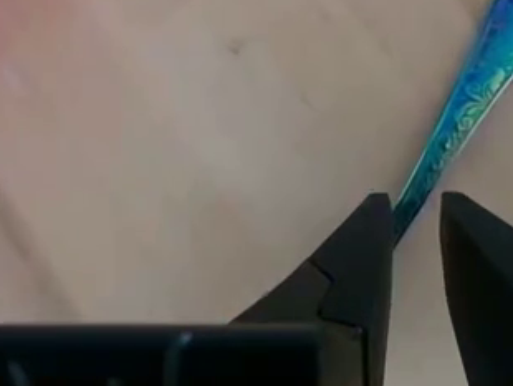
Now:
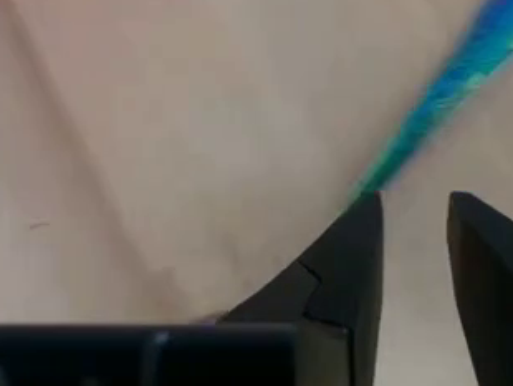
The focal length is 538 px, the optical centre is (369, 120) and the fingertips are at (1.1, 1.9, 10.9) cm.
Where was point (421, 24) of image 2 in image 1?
[389, 81]
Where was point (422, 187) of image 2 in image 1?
[419, 255]
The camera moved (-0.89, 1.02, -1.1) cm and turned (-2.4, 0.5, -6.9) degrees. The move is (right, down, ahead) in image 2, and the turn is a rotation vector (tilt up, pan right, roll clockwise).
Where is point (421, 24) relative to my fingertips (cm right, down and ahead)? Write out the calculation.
Same point in image 1: (389, 81)
Lens distortion: small
With the camera's turn undone = (389, 81) rotated by (2.4, -0.5, 6.9) degrees = (390, 61)
Shift in y = 61 - 24 = 37 px
Pixels from centre = 61 - 120 = -59 px
Depth = (focal length · move down - pixels from centre · move ahead) / shift = (538 · 1.02 - (-59) · (-1.1)) / 37 = (548.76 - 64.9) / 37 = 483.86 / 37 = 13.1 cm
Right of the camera = (x - centre x) · depth / focal length = (421 - 369) · 13.1 / 538 = 1.3 cm
Down from the camera = (y - centre y) · depth / focal length = (24 - 120) · 13.1 / 538 = -2.3 cm
Offset = (right, down, depth) - fingertips = (1.3, -2.3, 13.1) - (1.1, 1.9, 10.9) = (0.2, -4.2, 2.2) cm
Between the fingers? no
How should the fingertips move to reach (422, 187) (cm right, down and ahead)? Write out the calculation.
Same point in image 1: (419, 255)
Lens distortion: small
With the camera's turn undone = (419, 255) rotated by (2.4, -0.5, 6.9) degrees = (399, 236)
Shift in y = 236 - 187 = 49 px
Pixels from centre = 236 - 120 = 116 px
Depth = (focal length · move down - pixels from centre · move ahead) / shift = (538 · 1.02 - 116 · (-1.1)) / 49 = (548.76 - (-127.6)) / 49 = 676.36 / 49 = 13.8 cm
Right of the camera = (x - centre x) · depth / focal length = (422 - 369) · 13.8 / 538 = 1.4 cm
Down from the camera = (y - centre y) · depth / focal length = (187 - 120) · 13.8 / 538 = 1.7 cm
Offset = (right, down, depth) - fingertips = (1.4, 1.7, 13.8) - (1.1, 1.9, 10.9) = (0.3, -0.2, 2.9) cm
Between the fingers? no
